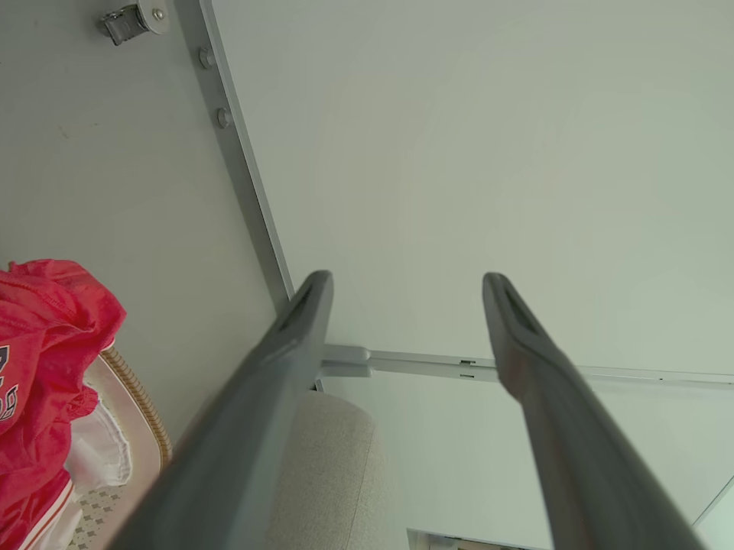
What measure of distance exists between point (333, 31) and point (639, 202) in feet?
1.725

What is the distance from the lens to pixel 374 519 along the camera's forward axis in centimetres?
57.4

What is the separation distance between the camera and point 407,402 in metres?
0.982

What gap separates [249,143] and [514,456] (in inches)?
39.84

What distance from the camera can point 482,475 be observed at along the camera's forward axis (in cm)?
109.3

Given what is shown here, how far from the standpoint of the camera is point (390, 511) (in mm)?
635

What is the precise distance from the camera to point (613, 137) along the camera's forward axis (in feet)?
1.637

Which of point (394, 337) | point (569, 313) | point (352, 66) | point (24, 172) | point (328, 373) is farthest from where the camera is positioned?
point (328, 373)

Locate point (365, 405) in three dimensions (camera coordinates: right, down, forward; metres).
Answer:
(-0.002, 0.353, 1.028)

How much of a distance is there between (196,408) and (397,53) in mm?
656

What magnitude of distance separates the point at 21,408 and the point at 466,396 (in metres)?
0.845

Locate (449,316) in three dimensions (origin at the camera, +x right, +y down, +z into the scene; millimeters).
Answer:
(176, 88, 786)

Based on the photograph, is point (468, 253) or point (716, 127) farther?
point (468, 253)

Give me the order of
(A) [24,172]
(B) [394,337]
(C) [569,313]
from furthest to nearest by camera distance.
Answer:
(B) [394,337] → (C) [569,313] → (A) [24,172]

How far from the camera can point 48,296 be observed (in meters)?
0.284

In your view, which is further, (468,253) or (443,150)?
(468,253)

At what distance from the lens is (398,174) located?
622mm

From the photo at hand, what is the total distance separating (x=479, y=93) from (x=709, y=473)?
113.5cm

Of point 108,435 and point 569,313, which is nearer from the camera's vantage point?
point 108,435

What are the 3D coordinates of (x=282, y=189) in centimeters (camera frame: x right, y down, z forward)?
(-15.2, -15.8, 69.4)

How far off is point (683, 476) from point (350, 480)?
96.1 centimetres

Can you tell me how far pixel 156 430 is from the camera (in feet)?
1.359

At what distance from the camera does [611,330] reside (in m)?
0.712
